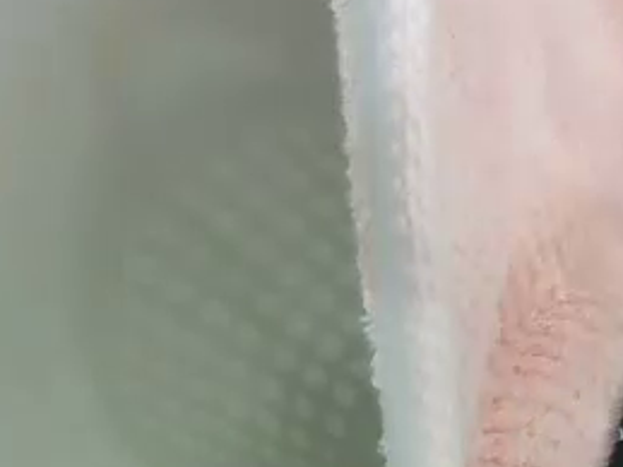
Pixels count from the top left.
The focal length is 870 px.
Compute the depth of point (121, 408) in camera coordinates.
Roughly 505 millimetres from the viewpoint.
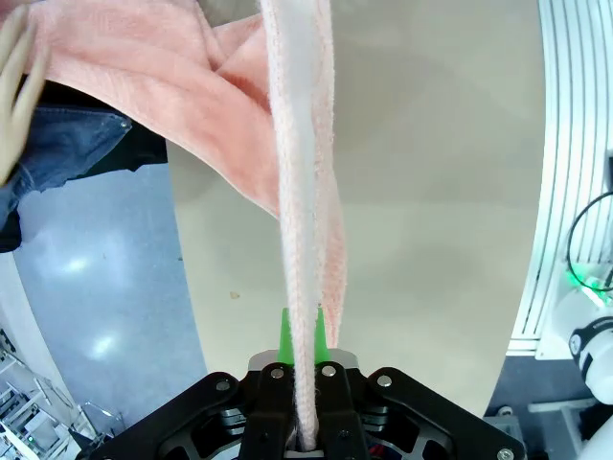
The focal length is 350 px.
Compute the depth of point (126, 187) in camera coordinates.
Roughly 1716 millimetres from the viewpoint.
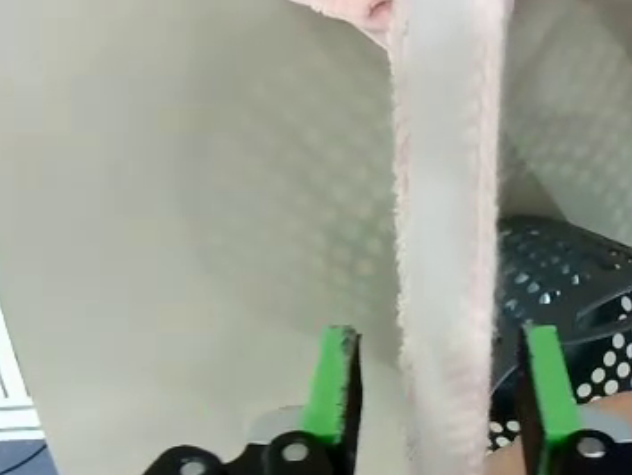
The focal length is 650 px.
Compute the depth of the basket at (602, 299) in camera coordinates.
Roughly 340 millimetres from the viewpoint.
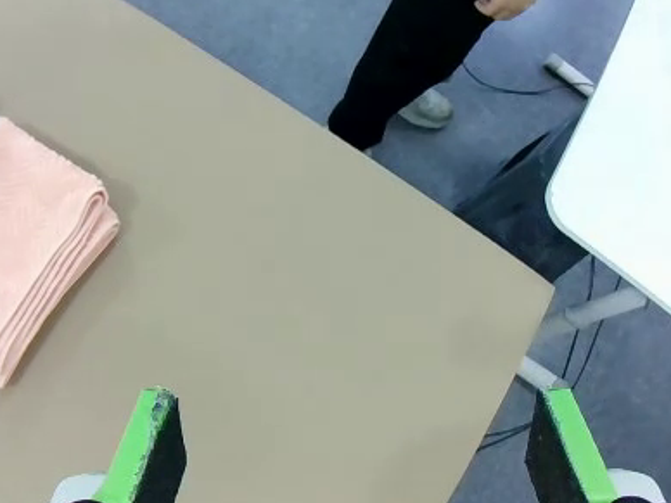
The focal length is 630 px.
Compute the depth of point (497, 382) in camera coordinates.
Roughly 733 millimetres from the viewpoint.
